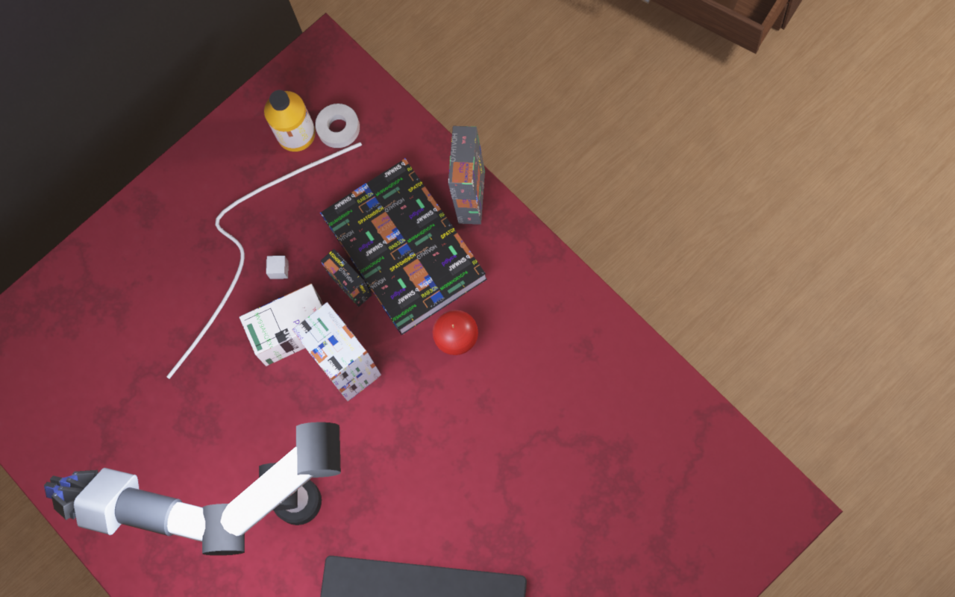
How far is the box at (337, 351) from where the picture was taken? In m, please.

2.03

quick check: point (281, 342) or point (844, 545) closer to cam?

point (281, 342)

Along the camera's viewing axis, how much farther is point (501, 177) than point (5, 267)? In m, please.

0.55

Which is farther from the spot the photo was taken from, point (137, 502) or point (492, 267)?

point (492, 267)

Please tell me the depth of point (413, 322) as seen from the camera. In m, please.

2.18

